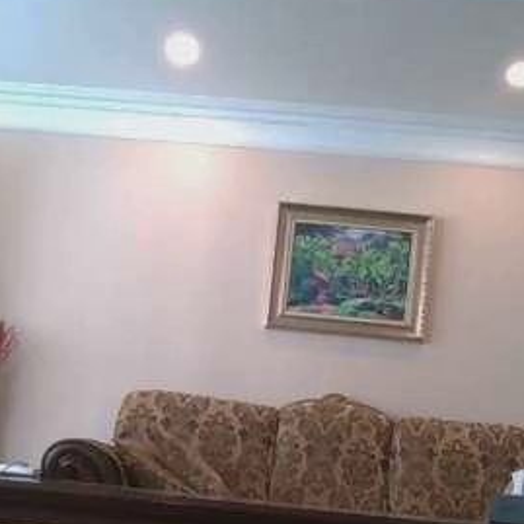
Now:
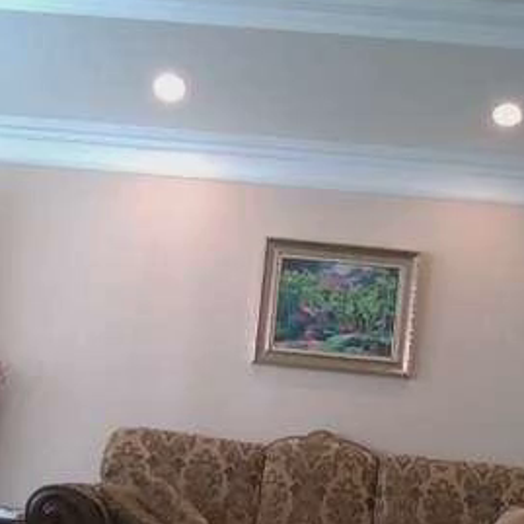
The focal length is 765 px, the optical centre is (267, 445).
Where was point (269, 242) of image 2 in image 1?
[282, 207]
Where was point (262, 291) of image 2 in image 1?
[274, 256]
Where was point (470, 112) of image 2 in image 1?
[484, 72]
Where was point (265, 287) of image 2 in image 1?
[278, 252]
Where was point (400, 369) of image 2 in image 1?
[413, 333]
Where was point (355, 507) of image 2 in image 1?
[369, 467]
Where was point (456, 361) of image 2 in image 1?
[470, 325]
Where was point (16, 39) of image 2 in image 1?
out of view
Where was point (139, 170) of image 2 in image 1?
[151, 136]
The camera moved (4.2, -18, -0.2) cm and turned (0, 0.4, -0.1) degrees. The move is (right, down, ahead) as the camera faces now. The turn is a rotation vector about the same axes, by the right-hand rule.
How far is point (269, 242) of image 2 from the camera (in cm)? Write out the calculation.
Match in image 1: (282, 207)
Lens distortion: small
With the camera's turn undone = (282, 207) rotated by (0, -0.4, 0.1) degrees = (277, 207)
Shift in y = 207 - 242 = -35 px
Pixels from centre = 207 - 445 = -238 px
Depth = (focal length · move down - pixels from centre · move ahead) / shift = (765 · (-18) - (-238) · (-0.2)) / (-35) = (-13770 - 47.6) / (-35) = -13817.6 / (-35) = 394.8 cm
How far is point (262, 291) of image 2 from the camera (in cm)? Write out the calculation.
Match in image 1: (274, 256)
Lens distortion: small
With the camera's turn undone = (274, 256) rotated by (0, -0.4, 0.1) degrees = (269, 256)
Shift in y = 256 - 291 = -35 px
Pixels from centre = 256 - 445 = -189 px
Depth = (focal length · move down - pixels from centre · move ahead) / shift = (765 · (-18) - (-189) · (-0.2)) / (-35) = (-13770 - 37.8) / (-35) = -13807.8 / (-35) = 394.5 cm
